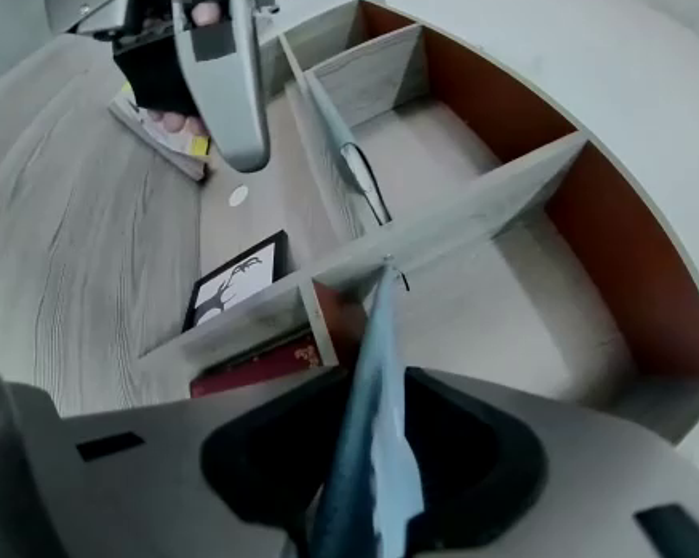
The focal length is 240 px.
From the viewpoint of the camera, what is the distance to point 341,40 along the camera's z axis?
17.52 inches

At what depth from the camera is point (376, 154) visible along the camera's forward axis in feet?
1.186

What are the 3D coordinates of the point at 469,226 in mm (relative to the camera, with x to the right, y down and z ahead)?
(112, -48, 205)

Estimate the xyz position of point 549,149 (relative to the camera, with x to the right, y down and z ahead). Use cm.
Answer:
(16.2, -10.4, 14.0)

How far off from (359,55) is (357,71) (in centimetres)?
2.6

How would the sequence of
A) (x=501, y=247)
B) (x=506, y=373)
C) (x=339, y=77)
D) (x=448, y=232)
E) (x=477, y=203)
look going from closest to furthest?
(x=477, y=203), (x=448, y=232), (x=506, y=373), (x=501, y=247), (x=339, y=77)

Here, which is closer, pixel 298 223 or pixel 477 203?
pixel 477 203

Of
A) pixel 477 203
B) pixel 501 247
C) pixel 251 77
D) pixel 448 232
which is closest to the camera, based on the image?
pixel 251 77

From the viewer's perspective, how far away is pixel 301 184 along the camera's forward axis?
1.305 ft

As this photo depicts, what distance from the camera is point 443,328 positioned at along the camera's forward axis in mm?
263

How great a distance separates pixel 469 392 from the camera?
0.075m

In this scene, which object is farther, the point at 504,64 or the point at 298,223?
the point at 298,223

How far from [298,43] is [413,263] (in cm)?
61.8

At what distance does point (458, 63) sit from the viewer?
0.776 ft

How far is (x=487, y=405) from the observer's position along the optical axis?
6.4 cm

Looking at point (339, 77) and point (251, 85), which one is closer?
point (251, 85)

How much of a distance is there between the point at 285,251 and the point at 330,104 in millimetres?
215

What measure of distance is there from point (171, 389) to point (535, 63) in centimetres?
65.5

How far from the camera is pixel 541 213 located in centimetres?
24.2

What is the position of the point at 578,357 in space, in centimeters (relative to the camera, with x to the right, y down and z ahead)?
(24.9, 9.5, 19.6)

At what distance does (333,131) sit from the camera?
165 mm

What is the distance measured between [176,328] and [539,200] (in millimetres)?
525

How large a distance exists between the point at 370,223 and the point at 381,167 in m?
0.217
